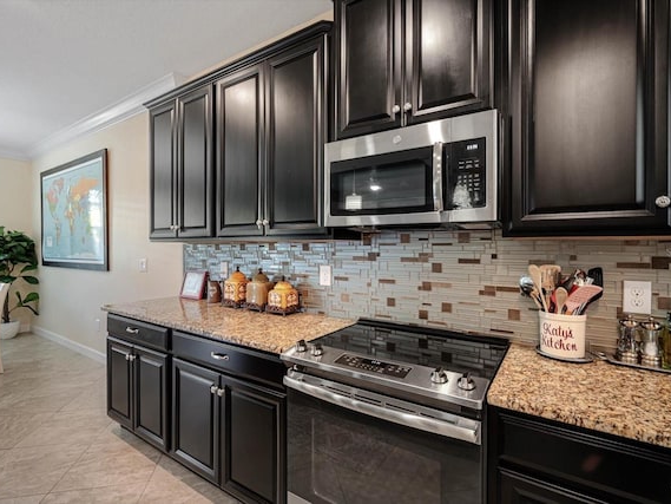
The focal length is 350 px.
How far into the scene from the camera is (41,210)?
5.04m

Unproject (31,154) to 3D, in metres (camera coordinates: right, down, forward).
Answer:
(-4.51, -1.45, 5.22)

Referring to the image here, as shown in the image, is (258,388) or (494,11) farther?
(258,388)

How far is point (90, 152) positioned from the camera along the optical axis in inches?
159

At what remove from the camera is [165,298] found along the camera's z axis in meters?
2.89

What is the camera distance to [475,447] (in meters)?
1.01

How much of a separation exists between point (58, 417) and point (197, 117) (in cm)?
254

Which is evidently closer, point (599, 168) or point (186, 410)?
point (599, 168)

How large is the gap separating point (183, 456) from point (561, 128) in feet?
7.54

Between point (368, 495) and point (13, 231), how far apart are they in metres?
6.28

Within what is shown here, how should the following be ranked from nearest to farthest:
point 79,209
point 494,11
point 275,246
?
point 494,11 → point 275,246 → point 79,209

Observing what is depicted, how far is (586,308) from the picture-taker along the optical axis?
1359 mm

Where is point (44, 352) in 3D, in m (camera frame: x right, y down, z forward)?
(-3.63, 1.25, 4.40)

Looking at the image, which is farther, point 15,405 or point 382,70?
point 15,405

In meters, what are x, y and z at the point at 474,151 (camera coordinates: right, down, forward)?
(0.49, -0.35, 1.25)

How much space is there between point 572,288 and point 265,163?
1.54 metres

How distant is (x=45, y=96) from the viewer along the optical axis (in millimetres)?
3328

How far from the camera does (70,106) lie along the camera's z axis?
141 inches

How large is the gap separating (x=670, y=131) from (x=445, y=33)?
0.80m

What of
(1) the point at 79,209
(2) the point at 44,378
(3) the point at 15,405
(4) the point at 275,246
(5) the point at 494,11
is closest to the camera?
(5) the point at 494,11

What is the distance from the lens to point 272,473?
1.52m

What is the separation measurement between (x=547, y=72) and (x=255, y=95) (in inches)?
57.0

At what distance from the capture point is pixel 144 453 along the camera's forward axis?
7.39 feet
